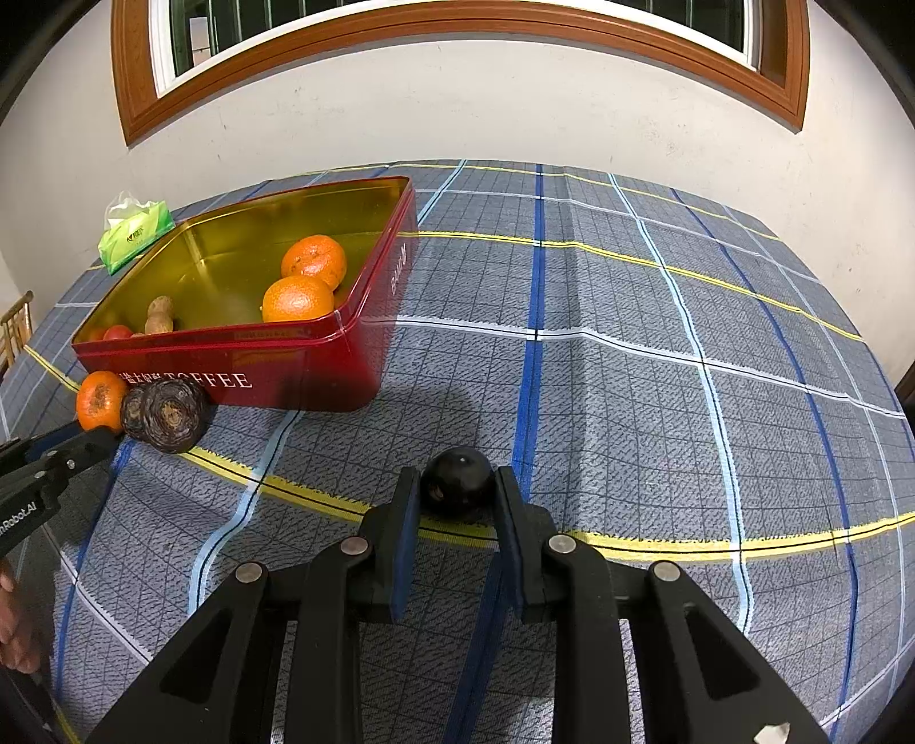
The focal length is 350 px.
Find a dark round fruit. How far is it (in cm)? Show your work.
Location: (458, 479)
Edges: (457, 447), (457, 518)
Apparent span = 518 - 447 = 71 px
True span ~ 2.4 cm
Depth = focal length * true span / apparent span = 350 * 2.4 / 71 = 11.8 cm
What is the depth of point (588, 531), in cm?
11.5
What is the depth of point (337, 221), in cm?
25.4
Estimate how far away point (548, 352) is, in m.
0.172
